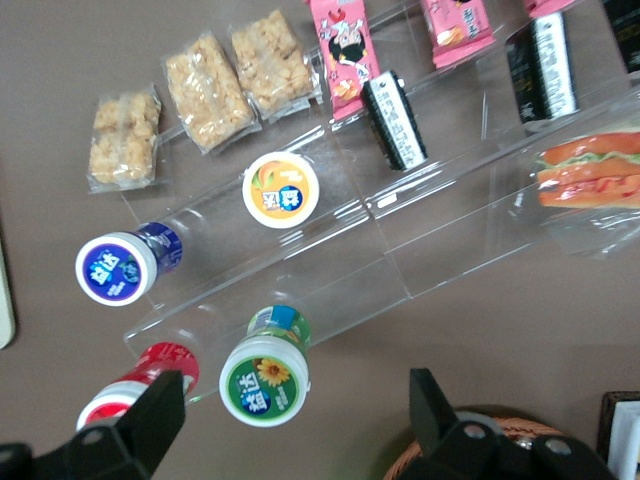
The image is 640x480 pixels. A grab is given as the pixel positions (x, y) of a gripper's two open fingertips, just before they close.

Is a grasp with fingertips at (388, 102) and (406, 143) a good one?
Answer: No

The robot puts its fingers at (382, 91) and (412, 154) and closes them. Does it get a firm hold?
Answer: No

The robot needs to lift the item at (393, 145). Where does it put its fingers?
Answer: [[361, 139], [419, 113]]

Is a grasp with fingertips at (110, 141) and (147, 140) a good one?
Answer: No

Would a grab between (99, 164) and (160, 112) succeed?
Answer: No

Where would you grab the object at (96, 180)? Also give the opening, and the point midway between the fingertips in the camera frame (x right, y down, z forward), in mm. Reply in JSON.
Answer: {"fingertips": [[89, 141], [168, 140]], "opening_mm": 86, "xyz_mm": [-211, -108, 413]}

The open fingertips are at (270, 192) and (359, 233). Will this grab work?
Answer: No

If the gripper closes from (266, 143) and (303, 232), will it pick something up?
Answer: Yes

